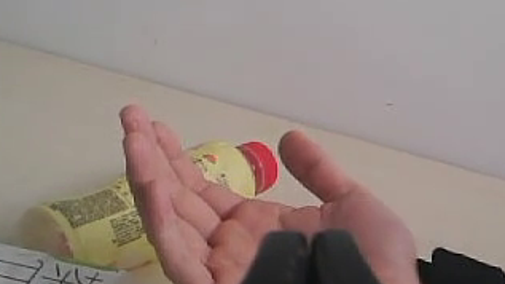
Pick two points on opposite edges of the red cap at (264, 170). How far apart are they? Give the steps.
True span ≈ 3.6 cm
Endpoints: (253, 143), (271, 186)
Span in the image = √((271 - 253)² + (186 - 143)²) = 47 px
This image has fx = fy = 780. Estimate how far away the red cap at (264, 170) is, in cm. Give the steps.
Depth = focal length × true span / span in the image = 780 × 3.6 / 47 = 59.7 cm
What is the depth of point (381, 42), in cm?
71.2
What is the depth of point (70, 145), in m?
0.66
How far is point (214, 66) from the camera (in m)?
0.77
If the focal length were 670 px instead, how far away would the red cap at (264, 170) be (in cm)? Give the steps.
Depth = focal length × true span / span in the image = 670 × 3.6 / 47 = 51.3 cm
